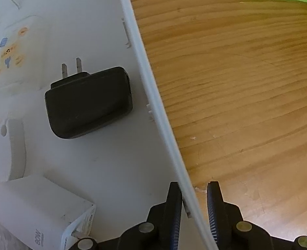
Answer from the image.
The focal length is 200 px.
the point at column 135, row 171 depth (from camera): 5.4 inches
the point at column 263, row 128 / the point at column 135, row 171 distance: 4.1 inches
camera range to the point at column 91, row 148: 5.5 inches
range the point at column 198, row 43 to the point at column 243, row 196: 5.2 inches
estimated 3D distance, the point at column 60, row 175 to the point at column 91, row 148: 1.3 inches
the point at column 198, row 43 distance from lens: 5.9 inches
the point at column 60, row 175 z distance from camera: 5.4 inches
